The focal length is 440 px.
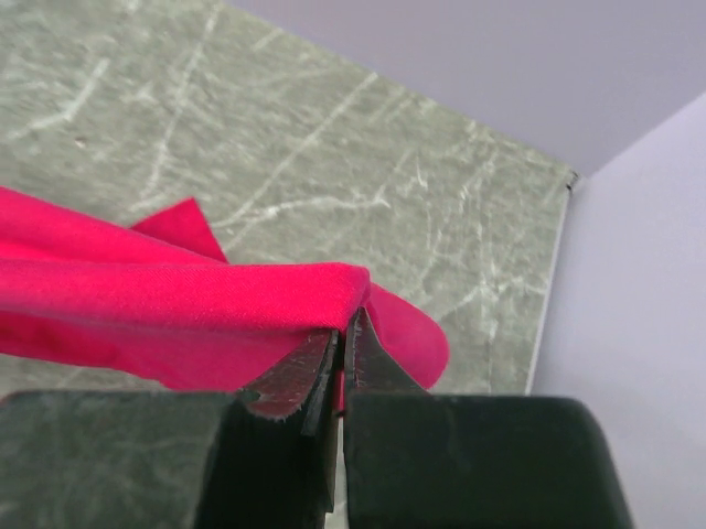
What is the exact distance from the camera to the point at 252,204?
0.522 metres

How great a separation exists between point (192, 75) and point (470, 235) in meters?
0.421

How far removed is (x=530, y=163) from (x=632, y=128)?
0.442 ft

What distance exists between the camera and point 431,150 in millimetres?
609

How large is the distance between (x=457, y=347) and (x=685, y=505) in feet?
0.818

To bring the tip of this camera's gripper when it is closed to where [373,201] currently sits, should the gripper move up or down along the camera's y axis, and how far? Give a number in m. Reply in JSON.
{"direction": "up", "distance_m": 0.098}

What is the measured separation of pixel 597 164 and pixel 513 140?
0.128m

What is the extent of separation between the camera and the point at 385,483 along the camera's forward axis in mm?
30

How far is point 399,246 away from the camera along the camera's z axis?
1.799ft

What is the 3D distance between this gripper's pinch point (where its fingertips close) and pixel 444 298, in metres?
0.404

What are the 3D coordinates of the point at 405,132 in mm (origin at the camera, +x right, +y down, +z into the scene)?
(61, -182, 609)

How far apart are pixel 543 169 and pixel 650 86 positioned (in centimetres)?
16.8

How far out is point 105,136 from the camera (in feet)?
1.668

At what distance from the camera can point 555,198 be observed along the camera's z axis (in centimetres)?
63.1

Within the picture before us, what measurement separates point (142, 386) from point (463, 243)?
1.339 feet

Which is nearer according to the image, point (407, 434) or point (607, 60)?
point (407, 434)

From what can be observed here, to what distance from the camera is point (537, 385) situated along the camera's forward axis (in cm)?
53.2

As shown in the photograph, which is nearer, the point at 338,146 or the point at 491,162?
the point at 338,146

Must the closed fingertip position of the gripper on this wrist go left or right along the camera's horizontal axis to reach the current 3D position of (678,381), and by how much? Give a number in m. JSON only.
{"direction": "right", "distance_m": 0.277}

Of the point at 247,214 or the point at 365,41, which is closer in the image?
the point at 247,214

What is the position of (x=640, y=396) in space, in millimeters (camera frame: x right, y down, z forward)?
(259, 124, 398)

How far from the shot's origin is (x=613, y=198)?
57.2cm

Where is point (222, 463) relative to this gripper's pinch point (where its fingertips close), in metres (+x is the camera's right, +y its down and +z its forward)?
(-0.005, -0.003, -0.116)

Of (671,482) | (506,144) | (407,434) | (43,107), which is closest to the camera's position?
(407,434)

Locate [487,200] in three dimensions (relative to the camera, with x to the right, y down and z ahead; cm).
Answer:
(17.4, -8.7, 60.2)

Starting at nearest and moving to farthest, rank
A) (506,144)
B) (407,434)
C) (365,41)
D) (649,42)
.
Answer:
(407,434), (649,42), (365,41), (506,144)

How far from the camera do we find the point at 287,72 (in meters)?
0.598
